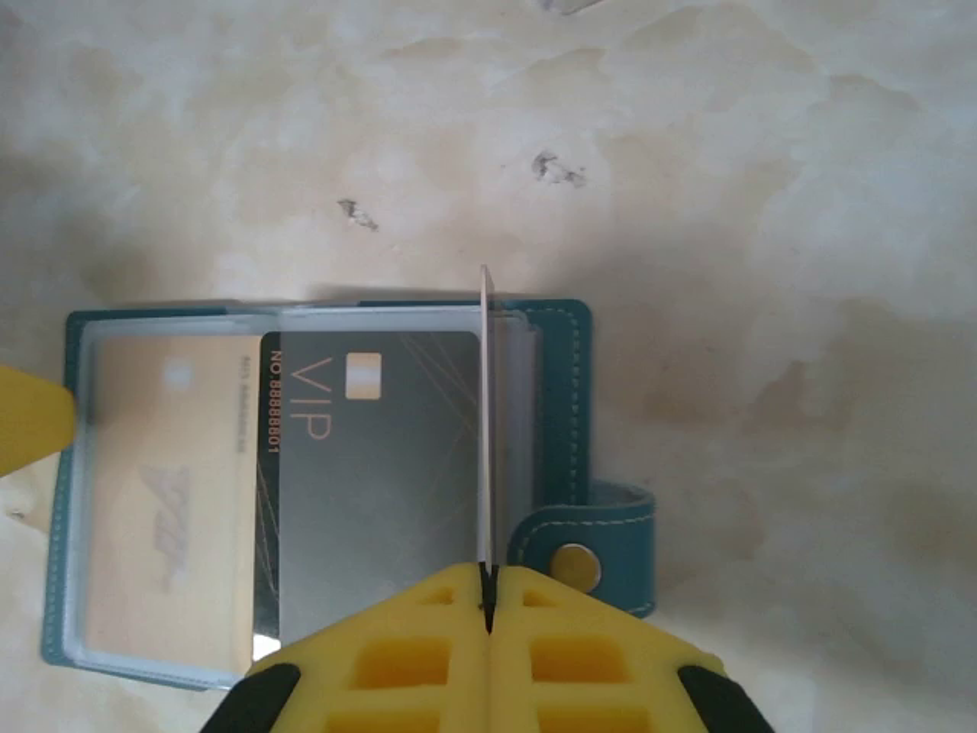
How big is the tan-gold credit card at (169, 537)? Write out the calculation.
Physical size ~ 8.6 cm
Endpoints: (165, 662), (177, 337)
Size in pixels = sqrt((177 - 165)**2 + (662 - 337)**2) = 325 px
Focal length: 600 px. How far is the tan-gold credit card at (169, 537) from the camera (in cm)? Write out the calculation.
Distance from the camera = focal length * physical size / size in pixels = 600 * 8.6 / 325 = 15.9 cm
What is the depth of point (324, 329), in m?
0.145
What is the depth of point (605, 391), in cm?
14.1
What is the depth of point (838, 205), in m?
0.130
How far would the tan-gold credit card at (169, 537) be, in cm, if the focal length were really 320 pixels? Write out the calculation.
Distance from the camera = focal length * physical size / size in pixels = 320 * 8.6 / 325 = 8.5 cm
